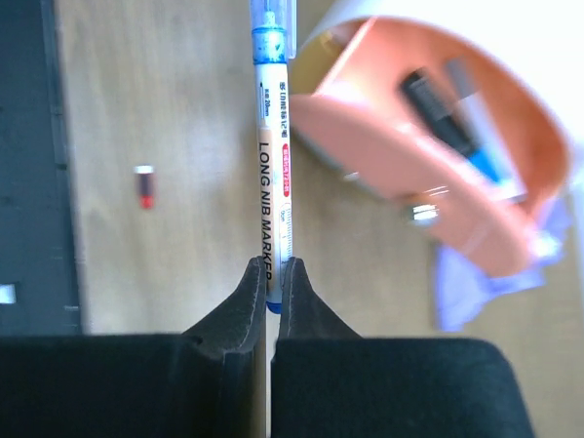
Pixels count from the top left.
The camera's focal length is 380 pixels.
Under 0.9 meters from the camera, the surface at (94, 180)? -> yes
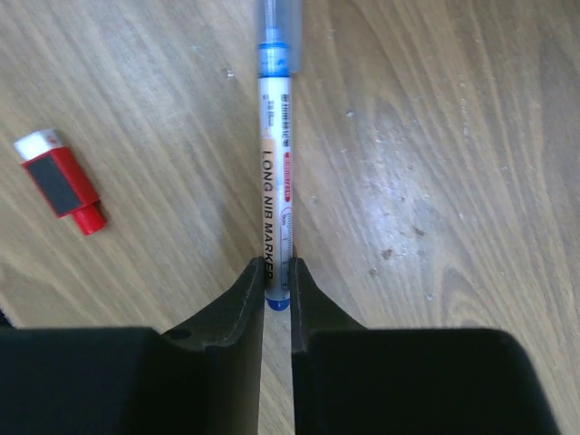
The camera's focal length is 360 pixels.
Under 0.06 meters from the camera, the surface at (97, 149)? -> no
